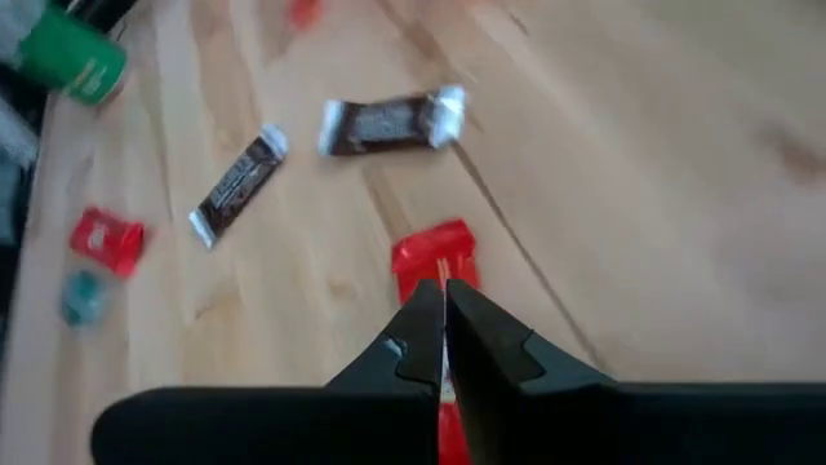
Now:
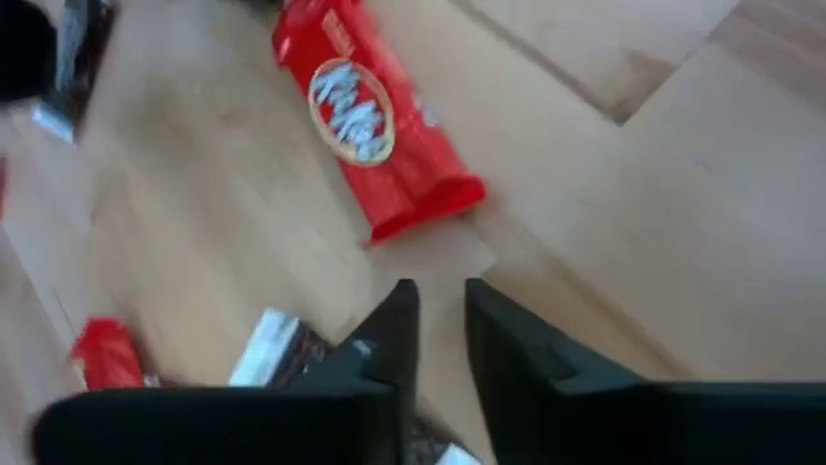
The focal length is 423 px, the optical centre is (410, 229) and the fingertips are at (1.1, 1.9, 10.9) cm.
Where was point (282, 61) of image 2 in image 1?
[393, 269]
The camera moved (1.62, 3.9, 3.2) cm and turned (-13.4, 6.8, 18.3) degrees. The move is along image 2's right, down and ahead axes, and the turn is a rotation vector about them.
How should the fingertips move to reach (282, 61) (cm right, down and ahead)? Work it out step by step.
Match in image 1: (393, 269)
Lens distortion: small
Corrected for the turn = (393, 269) rotated by (13.4, -6.8, -18.3) degrees = (341, 183)
Shift in y = 183 - 61 = 122 px
Pixels from centre = 183 - 229 = -46 px
Depth = (focal length × move down - pixels from centre × move ahead) / shift = (423 × 3.9 - (-46) × 3.2) / 122 = (1649.7 - (-147.2)) / 122 = 1796.9 / 122 = 14.7 cm
Right of the camera = (x - centre x) × depth / focal length = (282 - 410) × 14.7 / 423 = -4.4 cm
Down from the camera = (y - centre y) × depth / focal length = (61 - 229) × 14.7 / 423 = -5.8 cm
From the fingertips = (right, down, depth) - fingertips = (-4.4, -5.8, 14.7) - (1.1, 1.9, 10.9) = (-5.5, -7.7, 3.8) cm
Between the fingers? no
